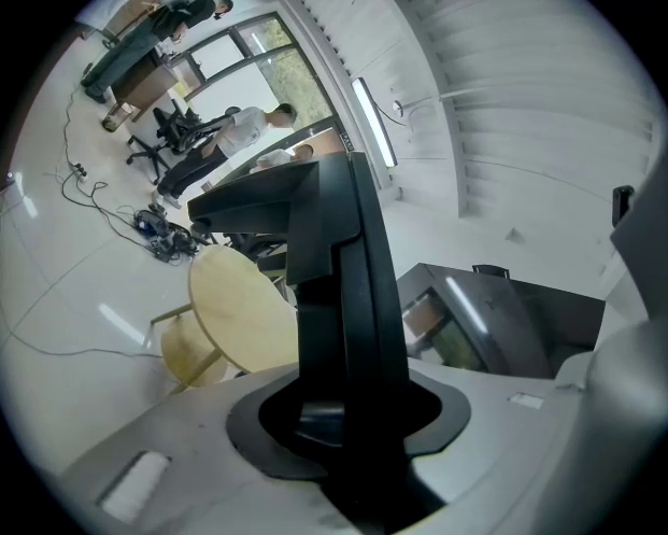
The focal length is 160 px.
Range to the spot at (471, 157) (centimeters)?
110.2 cm
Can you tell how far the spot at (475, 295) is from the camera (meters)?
0.597 m
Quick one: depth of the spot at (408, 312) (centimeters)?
82.7 cm
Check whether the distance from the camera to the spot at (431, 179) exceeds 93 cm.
Yes
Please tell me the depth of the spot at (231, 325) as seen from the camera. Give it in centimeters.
38.2 cm
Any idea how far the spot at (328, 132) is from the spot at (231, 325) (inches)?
114.6 in
